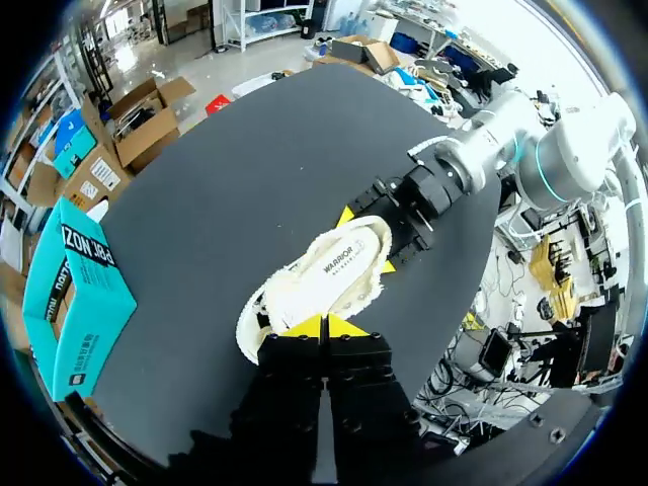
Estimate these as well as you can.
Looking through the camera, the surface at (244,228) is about 31.8 centimeters away.
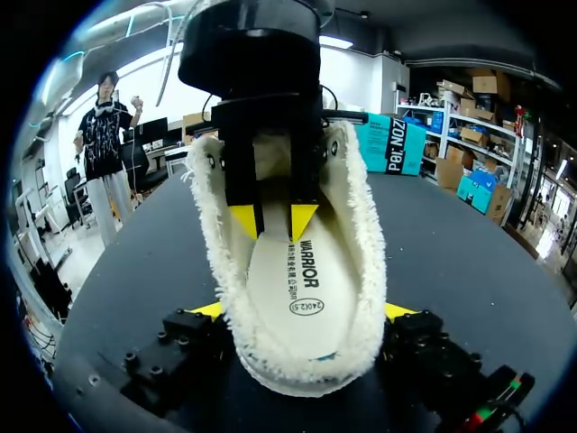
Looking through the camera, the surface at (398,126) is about 36.5 centimeters away.
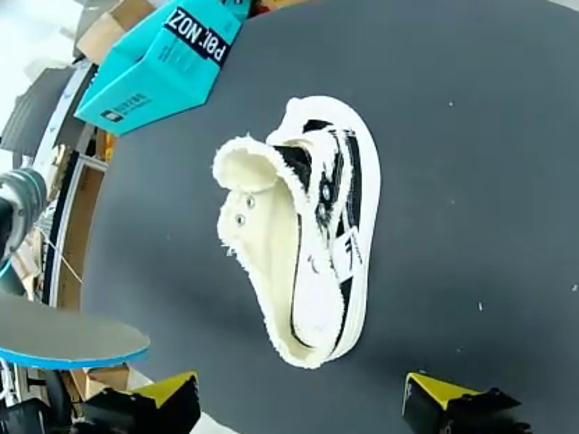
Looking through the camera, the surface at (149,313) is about 40.2 centimeters away.
